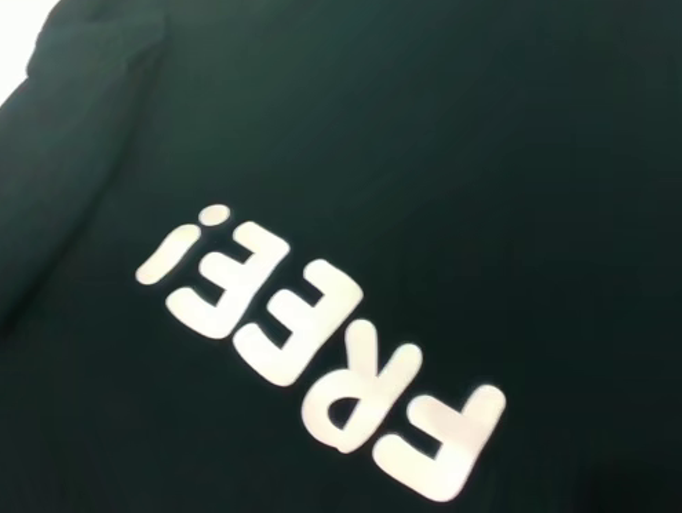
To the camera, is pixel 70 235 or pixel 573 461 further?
pixel 70 235

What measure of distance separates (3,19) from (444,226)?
33.6 centimetres

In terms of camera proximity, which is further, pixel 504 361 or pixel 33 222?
pixel 33 222

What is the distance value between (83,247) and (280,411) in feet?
0.456

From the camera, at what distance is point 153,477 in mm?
331

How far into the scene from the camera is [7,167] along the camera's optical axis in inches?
17.68

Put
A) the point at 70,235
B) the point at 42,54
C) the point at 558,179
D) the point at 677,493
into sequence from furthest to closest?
the point at 42,54
the point at 70,235
the point at 558,179
the point at 677,493

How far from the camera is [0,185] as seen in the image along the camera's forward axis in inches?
17.34

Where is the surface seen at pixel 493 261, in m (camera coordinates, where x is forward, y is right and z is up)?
(0.340, 0.063, -0.002)

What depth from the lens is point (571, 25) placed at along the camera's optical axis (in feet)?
1.292

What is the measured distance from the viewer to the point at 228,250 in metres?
0.379

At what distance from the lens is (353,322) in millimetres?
342

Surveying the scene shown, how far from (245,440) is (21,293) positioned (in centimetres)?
14.2

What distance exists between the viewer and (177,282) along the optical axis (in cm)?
37.7

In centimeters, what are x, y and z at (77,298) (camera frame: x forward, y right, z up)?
(38.7, -12.0, -1.9)

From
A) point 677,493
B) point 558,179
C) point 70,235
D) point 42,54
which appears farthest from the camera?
point 42,54

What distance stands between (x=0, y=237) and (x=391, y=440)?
228 mm

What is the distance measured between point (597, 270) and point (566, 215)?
2.9 centimetres

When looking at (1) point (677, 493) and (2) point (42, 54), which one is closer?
(1) point (677, 493)

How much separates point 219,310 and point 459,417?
0.380ft

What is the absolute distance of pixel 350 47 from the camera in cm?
42.6

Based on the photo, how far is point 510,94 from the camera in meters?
0.382

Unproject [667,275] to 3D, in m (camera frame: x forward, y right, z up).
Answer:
(0.316, 0.124, -0.007)
